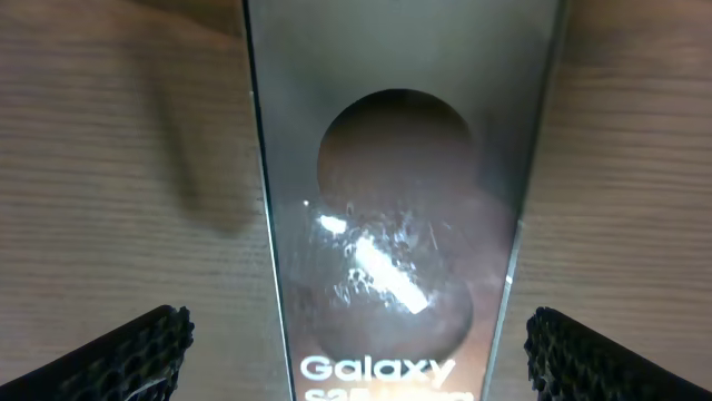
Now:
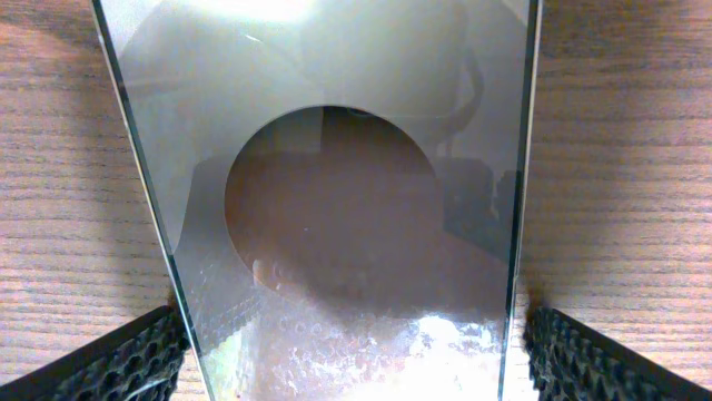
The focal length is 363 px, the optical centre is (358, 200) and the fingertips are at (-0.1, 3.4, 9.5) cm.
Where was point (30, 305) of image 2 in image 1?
[137, 234]
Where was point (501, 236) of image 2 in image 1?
[509, 193]
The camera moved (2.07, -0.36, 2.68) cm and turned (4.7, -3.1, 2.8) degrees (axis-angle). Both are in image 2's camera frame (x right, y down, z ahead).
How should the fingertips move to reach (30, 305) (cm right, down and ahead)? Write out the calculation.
Same point in image 1: (137, 234)
Lens distortion: small
With the camera's turn undone = (137, 234) rotated by (-4.7, 3.1, -2.8) degrees = (163, 273)
Disparity in x = 163 - 30 = 133 px
Pixels from centre = 163 - 358 = -195 px
Depth = (focal length × move right - pixels from centre × move ahead) / disparity = (363 × 2.07 - (-195) × 2.68) / 133 = (751.41 - (-522.6)) / 133 = 1274.01 / 133 = 9.6 cm
Right of the camera ≈ -8.8 cm
Down from the camera ≈ 2.8 cm
Offset = (right, down, depth) - fingertips = (-8.8, 2.8, 9.6) - (-0.1, 3.4, 9.5) = (-8.7, -0.6, 0.1) cm
Between the fingers? no
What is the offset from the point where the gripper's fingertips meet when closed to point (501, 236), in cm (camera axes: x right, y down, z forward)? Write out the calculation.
Same point in image 1: (509, 193)
Lens distortion: small
With the camera's turn undone = (509, 193) rotated by (-4.7, 3.1, -2.8) degrees = (533, 215)
Disparity in x = 533 - 501 = 32 px
Pixels from centre = 533 - 358 = 175 px
Depth = (focal length × move right - pixels from centre × move ahead) / disparity = (363 × 2.07 - 175 × 2.68) / 32 = (751.41 - 469) / 32 = 282.41 / 32 = 8.8 cm
Right of the camera = (x - centre x) × depth / focal length = (501 - 358) × 8.8 / 363 = 3.5 cm
Down from the camera = (y - centre y) × depth / focal length = (236 - 200) × 8.8 / 363 = 0.9 cm
Offset = (right, down, depth) - fingertips = (3.5, 0.9, 8.8) - (-0.1, 3.4, 9.5) = (3.6, -2.5, -0.7) cm
Between the fingers? no
